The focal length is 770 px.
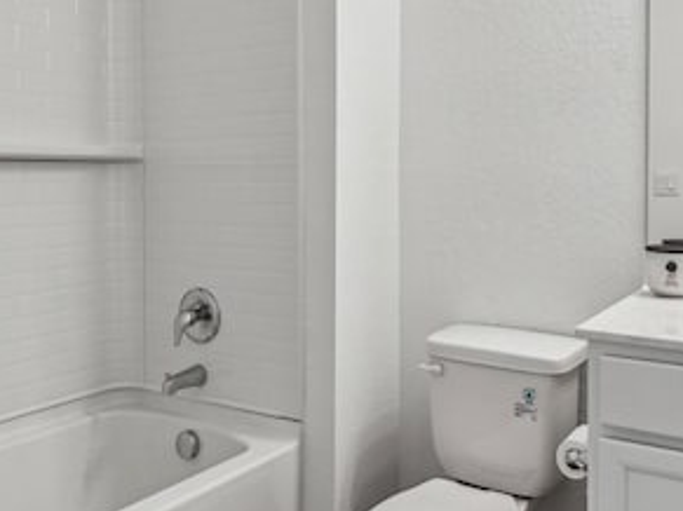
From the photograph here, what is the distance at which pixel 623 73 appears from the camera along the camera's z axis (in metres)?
1.89

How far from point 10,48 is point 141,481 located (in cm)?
132

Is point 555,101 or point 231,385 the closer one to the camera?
point 555,101

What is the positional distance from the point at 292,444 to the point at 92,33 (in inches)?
54.7

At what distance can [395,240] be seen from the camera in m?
2.32

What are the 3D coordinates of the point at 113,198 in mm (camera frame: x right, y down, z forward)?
(-714, -192, 2529)

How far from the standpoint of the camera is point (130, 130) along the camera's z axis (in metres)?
2.53

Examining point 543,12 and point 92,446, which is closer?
point 543,12

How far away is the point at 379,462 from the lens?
7.60ft

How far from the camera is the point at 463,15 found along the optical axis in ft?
7.00

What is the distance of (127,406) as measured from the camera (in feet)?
8.29

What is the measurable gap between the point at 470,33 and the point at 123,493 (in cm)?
171

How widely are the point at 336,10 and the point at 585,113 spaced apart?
723mm

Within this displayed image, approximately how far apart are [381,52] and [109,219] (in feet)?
3.35

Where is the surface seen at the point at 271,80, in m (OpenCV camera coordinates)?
(-0.20, -0.51, 2.21)

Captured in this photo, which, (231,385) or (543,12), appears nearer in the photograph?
(543,12)

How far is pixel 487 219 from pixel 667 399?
852 mm

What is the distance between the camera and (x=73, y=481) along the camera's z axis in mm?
2380

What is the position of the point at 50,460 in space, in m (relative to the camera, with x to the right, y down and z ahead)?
(-0.80, 0.56, 2.32)

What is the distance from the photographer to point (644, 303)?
174 centimetres

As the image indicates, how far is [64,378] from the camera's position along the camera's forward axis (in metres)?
2.45
